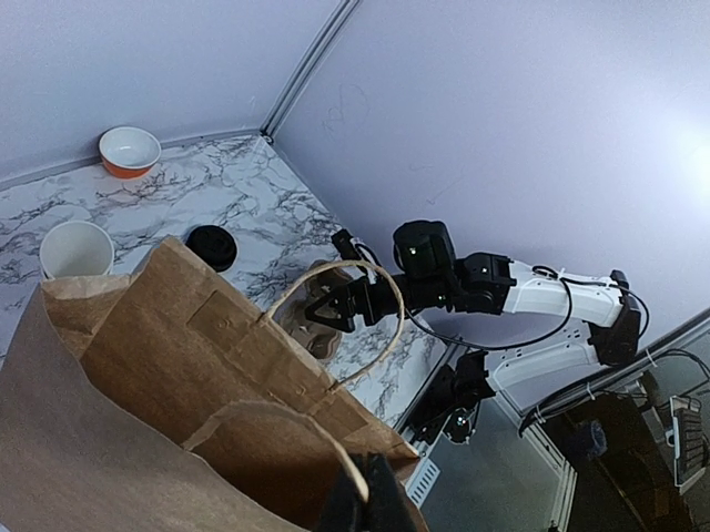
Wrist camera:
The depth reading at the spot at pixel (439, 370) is 76.9 cm.
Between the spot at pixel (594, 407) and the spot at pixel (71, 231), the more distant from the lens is the spot at pixel (594, 407).
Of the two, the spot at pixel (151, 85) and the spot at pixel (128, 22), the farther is the spot at pixel (151, 85).
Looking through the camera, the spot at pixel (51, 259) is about 31.2 cm away.
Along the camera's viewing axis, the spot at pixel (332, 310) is 54.5 cm out.
